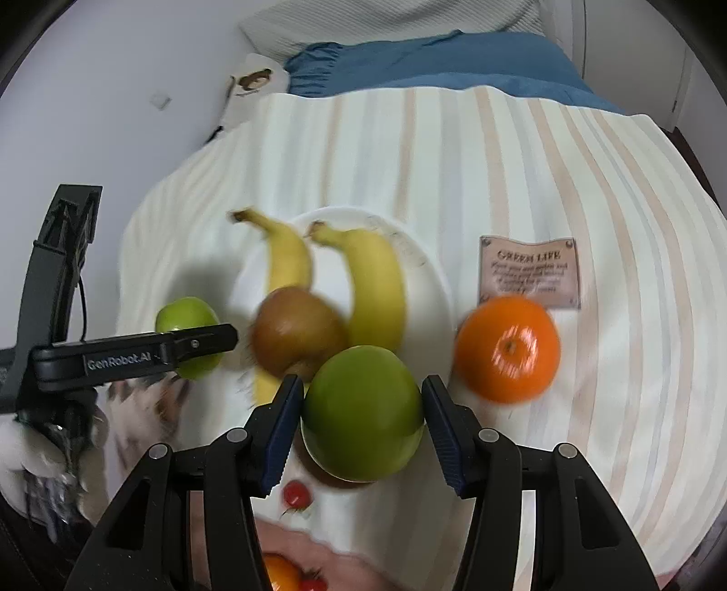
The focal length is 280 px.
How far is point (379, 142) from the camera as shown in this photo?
0.254 metres

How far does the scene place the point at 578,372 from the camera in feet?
0.464

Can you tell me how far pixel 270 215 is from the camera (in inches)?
10.97

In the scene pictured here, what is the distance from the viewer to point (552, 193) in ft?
0.571

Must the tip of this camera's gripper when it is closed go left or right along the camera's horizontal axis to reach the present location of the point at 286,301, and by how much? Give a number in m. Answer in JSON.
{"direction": "left", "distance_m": 0.050}

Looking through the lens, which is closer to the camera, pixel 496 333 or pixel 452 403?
pixel 452 403

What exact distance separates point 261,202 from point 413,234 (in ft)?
0.589

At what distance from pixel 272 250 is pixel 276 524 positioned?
0.925 ft

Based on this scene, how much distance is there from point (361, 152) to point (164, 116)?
49.50 inches

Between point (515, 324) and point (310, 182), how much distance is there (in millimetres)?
245

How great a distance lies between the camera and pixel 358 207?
0.764 feet

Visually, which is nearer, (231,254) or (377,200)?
(377,200)

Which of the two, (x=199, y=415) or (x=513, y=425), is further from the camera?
(x=199, y=415)

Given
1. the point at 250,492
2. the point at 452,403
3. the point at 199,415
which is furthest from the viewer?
the point at 199,415

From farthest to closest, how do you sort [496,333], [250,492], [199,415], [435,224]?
[199,415] → [435,224] → [496,333] → [250,492]

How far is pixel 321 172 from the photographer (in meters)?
0.273

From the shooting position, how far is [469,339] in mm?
154

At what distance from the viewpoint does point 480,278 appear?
187 mm

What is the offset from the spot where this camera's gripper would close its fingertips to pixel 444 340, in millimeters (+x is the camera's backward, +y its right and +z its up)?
(-58, 57, 18)

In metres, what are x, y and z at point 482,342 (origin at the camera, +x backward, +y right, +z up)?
(-0.146, 0.068, -0.016)

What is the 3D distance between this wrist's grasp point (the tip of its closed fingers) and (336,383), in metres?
0.030

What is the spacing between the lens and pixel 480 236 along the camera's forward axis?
19.4cm

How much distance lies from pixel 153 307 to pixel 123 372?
0.898 ft

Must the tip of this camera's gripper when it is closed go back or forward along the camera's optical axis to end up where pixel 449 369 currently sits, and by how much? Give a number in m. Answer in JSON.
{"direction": "forward", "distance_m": 0.055}

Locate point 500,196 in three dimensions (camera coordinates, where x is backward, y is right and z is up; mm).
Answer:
(-195, 114, 96)

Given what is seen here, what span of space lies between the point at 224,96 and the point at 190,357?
158.5cm

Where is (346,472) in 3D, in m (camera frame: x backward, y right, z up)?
(-0.098, -0.006, -0.063)
